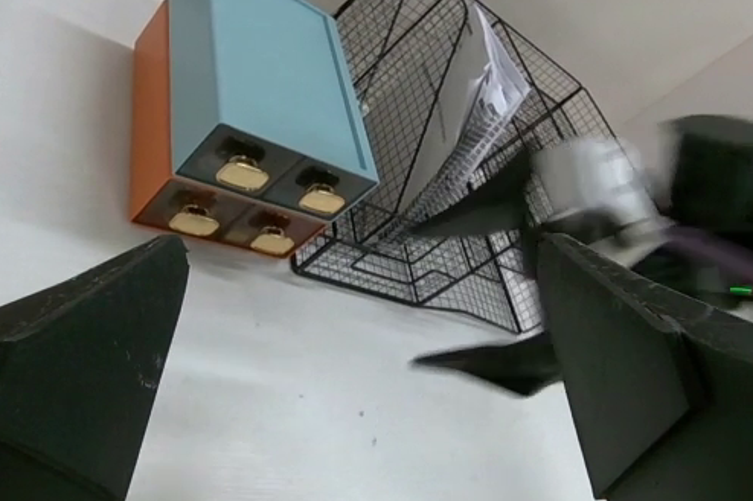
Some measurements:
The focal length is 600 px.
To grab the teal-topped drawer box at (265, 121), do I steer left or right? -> left
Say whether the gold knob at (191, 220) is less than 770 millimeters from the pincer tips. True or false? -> True.
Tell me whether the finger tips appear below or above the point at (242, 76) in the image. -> Below.
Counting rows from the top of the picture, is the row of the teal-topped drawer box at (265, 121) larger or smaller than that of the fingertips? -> Smaller.
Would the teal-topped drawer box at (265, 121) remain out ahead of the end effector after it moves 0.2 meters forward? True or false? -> True.
